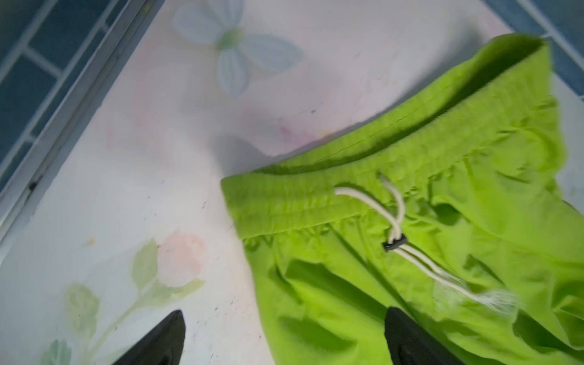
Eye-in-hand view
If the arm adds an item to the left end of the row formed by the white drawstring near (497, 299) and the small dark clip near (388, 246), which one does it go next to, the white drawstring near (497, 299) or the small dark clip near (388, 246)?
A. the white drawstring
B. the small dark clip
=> B.
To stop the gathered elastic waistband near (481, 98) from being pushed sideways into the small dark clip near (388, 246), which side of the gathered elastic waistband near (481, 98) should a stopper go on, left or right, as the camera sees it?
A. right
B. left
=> B.
